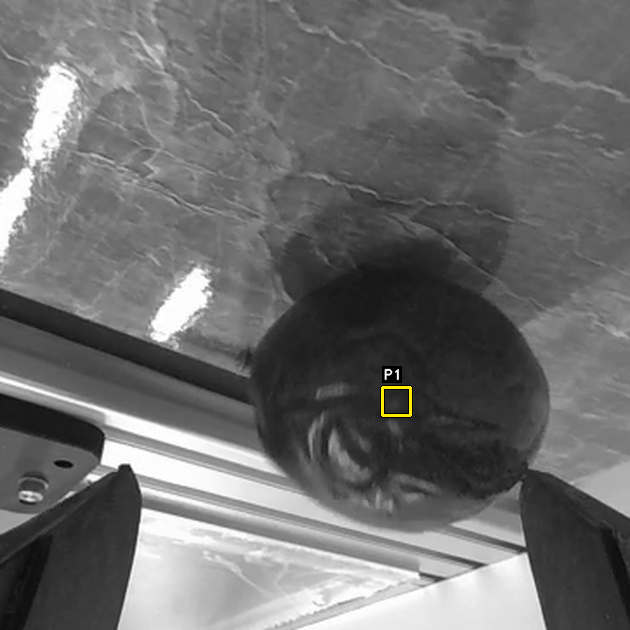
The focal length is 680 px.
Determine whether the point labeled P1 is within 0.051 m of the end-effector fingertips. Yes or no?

yes

